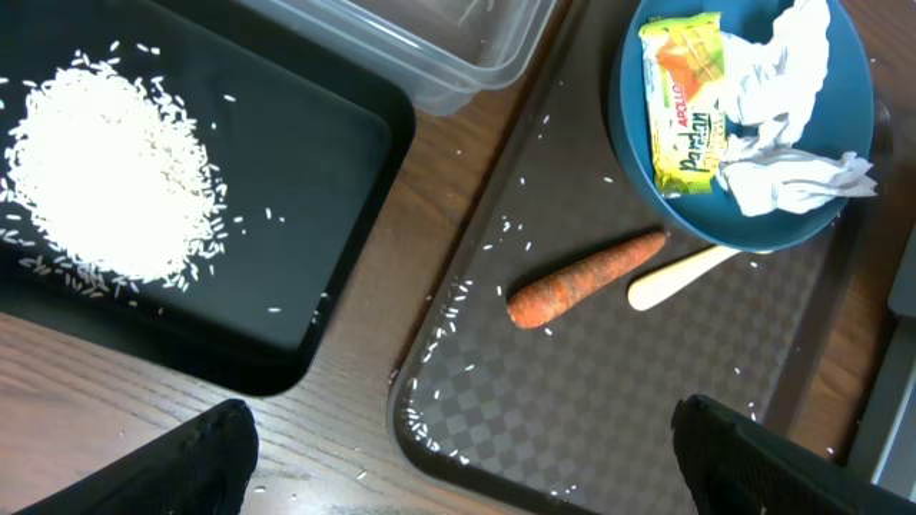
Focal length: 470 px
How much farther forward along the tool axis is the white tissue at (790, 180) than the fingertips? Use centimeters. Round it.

About 24 cm

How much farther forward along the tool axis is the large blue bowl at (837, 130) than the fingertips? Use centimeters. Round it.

About 27 cm

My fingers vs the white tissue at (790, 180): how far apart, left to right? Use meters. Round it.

Right: 0.23 m

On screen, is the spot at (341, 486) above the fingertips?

No

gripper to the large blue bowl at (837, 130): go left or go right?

Right

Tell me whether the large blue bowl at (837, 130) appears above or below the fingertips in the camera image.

Above

